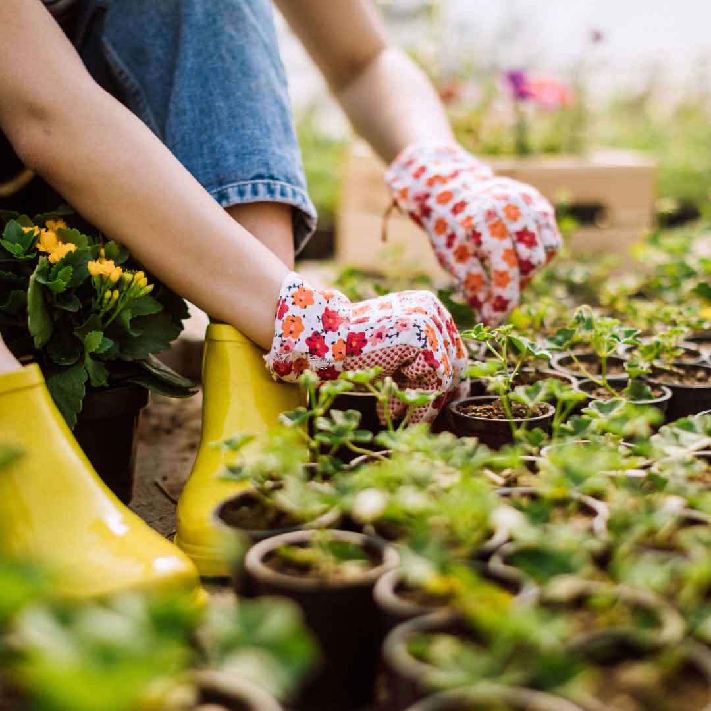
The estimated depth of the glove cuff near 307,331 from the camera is 117.0 cm.
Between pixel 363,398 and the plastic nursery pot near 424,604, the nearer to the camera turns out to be the plastic nursery pot near 424,604.
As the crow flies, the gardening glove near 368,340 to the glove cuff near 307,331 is 5.2 cm.
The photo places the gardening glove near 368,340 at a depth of 117.7 cm.
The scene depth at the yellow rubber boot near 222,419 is 120.6 cm.
